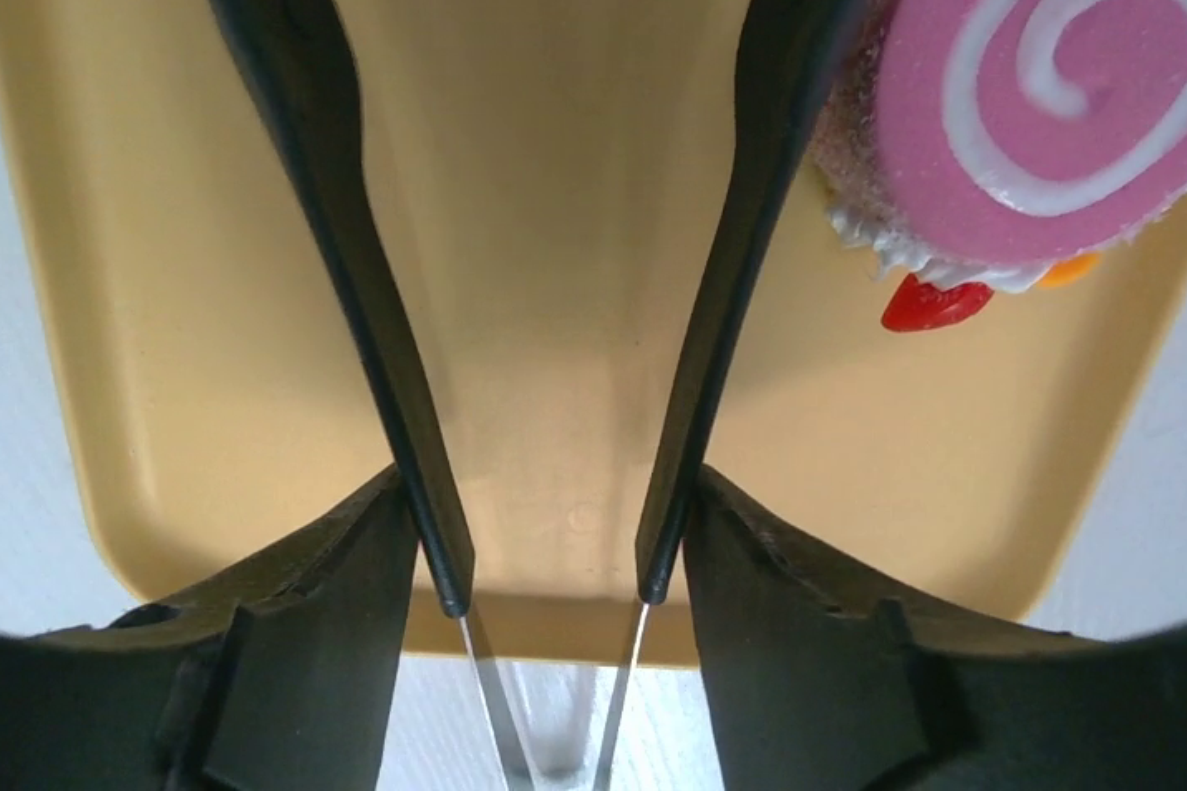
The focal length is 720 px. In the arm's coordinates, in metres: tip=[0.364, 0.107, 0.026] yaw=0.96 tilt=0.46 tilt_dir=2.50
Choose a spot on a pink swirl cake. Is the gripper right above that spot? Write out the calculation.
Pink swirl cake: pixel (1028, 118)
Where the gripper would land: (549, 437)
Error right in the image ≈ 0.069 m
Error up in the image ≈ 0.071 m
Image right, in the arm's axes = (cos(yaw), sin(yaw)) = (cos(0.96), sin(0.96)) = (0.574, 0.819)
Image up, in the arm's axes = (-sin(yaw), cos(yaw)) = (-0.819, 0.574)
Move = error right · image right + error up · image up = 0.069 · (0.574, 0.819) + 0.071 · (-0.819, 0.574) = (-0.019, 0.097) m
Goal = tip + move = (0.364, 0.107) + (-0.019, 0.097) = (0.345, 0.204) m
Length of the move = √((-0.019)² + 0.097²) = 0.099 m
Lined up (within 0.02 m)? 0.099 ≥ 0.02, so no
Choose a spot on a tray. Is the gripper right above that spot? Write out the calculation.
Tray: pixel (920, 443)
Where the gripper would land: (549, 437)
Error right in the image ≈ 0.087 m
Error up in the image ≈ -0.002 m
Image right, in the arm's axes = (cos(yaw), sin(yaw)) = (cos(0.96), sin(0.96)) = (0.574, 0.819)
Image up, in the arm's axes = (-sin(yaw), cos(yaw)) = (-0.819, 0.574)
Move = error right · image right + error up · image up = 0.087 · (0.574, 0.819) + (-0.002) · (-0.819, 0.574) = (0.052, 0.070) m
Goal = tip + move = (0.364, 0.107) + (0.052, 0.070) = (0.416, 0.177) m
Length of the move = √(0.052² + 0.070²) = 0.087 m
Lined up (within 0.02 m)? 0.087 ≥ 0.02, so no
